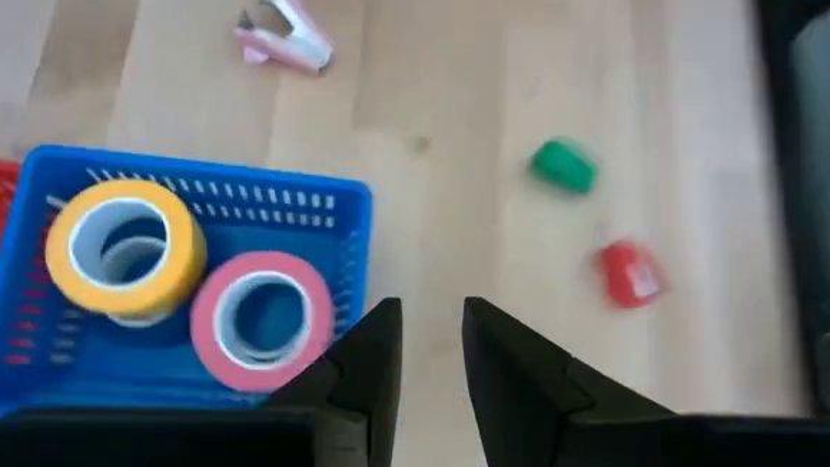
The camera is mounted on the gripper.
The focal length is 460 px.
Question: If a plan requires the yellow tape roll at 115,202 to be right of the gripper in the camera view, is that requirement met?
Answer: no

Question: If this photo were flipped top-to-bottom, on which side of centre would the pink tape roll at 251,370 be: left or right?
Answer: left

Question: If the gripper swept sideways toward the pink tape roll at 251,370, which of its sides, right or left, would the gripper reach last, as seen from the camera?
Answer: left

